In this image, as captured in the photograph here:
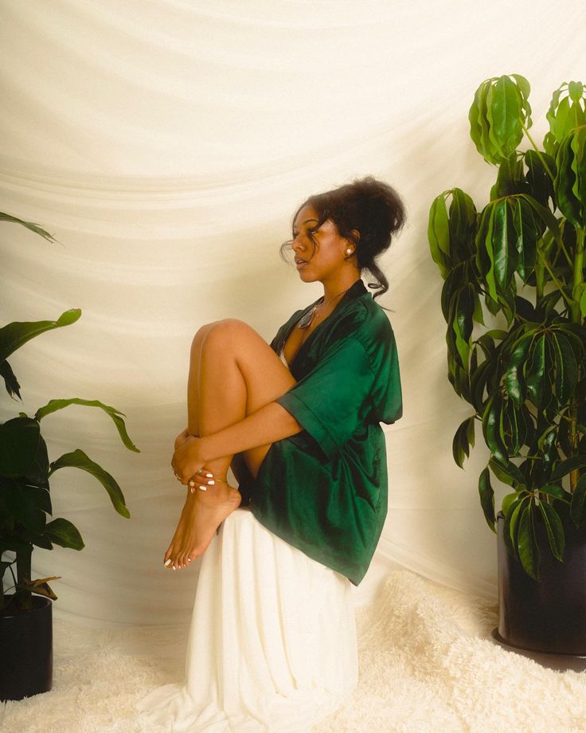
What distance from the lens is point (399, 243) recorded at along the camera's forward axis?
2.16 meters

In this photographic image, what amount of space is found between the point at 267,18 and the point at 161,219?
0.63 meters

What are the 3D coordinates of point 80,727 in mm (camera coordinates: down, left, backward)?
(688, 406, -1500)

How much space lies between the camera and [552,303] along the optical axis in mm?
1872

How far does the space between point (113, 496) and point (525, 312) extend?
1.08 meters

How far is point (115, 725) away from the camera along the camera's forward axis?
4.84ft

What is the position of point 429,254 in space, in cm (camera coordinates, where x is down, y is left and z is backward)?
(-31, -37, -216)

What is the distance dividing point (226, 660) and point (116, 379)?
38.8 inches

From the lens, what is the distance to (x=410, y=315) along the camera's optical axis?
218 centimetres

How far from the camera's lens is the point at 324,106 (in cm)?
220

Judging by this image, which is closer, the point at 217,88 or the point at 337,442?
the point at 337,442

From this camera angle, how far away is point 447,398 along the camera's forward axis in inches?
85.9

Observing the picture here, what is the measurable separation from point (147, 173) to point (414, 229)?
30.1 inches

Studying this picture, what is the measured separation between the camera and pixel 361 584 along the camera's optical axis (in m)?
2.18

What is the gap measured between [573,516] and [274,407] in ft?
2.34

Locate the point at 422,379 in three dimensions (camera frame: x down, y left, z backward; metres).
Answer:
(0.04, -0.36, -2.19)

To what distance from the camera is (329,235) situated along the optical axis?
1.73 metres

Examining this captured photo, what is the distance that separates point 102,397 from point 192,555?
816 millimetres

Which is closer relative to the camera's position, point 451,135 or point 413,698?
point 413,698

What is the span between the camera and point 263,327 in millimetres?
2236
